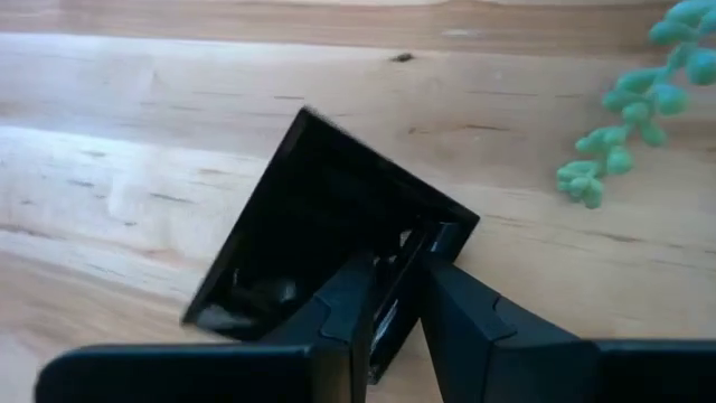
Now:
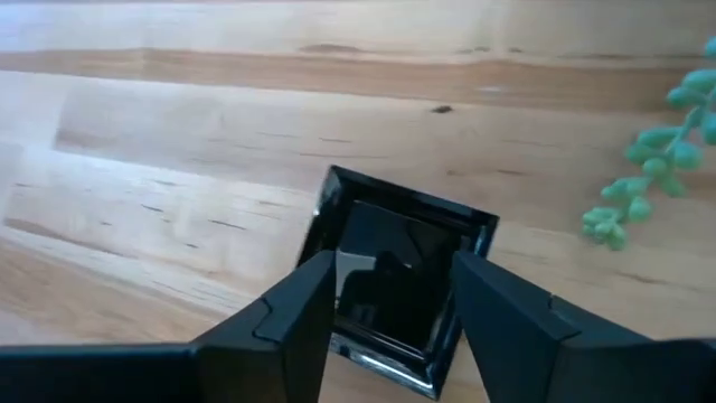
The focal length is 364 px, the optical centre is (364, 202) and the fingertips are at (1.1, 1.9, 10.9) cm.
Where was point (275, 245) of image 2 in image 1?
[223, 219]
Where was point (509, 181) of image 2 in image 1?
[479, 137]
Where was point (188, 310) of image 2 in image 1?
[130, 296]
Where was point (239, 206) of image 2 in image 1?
[182, 176]
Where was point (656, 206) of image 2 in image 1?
[637, 157]
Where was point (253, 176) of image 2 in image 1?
[195, 141]
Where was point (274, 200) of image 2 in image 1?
[222, 168]
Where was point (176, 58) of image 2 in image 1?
[98, 7]
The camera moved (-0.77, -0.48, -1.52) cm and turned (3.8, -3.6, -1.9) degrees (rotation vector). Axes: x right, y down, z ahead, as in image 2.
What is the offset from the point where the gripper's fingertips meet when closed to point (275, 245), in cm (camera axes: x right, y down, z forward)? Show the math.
In image 1: (223, 219)
Lens distortion: small
With the camera's turn undone = (223, 219) rotated by (-3.8, 3.6, 1.9) degrees = (247, 238)
Parallax in x = 247 - 275 = -28 px
Pixels from centre = 247 - 364 = -117 px
Depth = (focal length · move right - pixels from centre · move ahead) / parallax = (364 · (-0.77) - (-117) · (-1.52)) / (-28) = (-280.28 - 177.84) / (-28) = -458.12 / (-28) = 16.4 cm
Right of the camera = (x - centre x) · depth / focal length = (275 - 364) · 16.4 / 364 = -4.0 cm
Down from the camera = (y - centre y) · depth / focal length = (245 - 202) · 16.4 / 364 = 1.9 cm
From the fingertips = (right, down, depth) - fingertips = (-4.0, 1.9, 16.4) - (1.1, 1.9, 10.9) = (-5.1, 0.0, 5.5) cm
Between the fingers? no
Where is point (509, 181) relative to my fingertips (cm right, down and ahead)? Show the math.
In image 1: (479, 137)
Lens distortion: small
With the camera's turn undone = (479, 137) rotated by (-3.8, 3.6, 1.9) degrees = (505, 165)
Parallax in y = 165 - 181 = -16 px
Pixels from centre = 165 - 202 = -37 px
Depth = (focal length · move down - pixels from centre · move ahead) / parallax = (364 · (-0.48) - (-37) · (-1.52)) / (-16) = (-174.72 - 56.24) / (-16) = -230.96 / (-16) = 14.4 cm
Right of the camera = (x - centre x) · depth / focal length = (509 - 364) · 14.4 / 364 = 5.7 cm
Down from the camera = (y - centre y) · depth / focal length = (181 - 202) · 14.4 / 364 = -0.8 cm
From the fingertips = (right, down, depth) - fingertips = (5.7, -0.8, 14.4) - (1.1, 1.9, 10.9) = (4.6, -2.7, 3.5) cm
Between the fingers? no
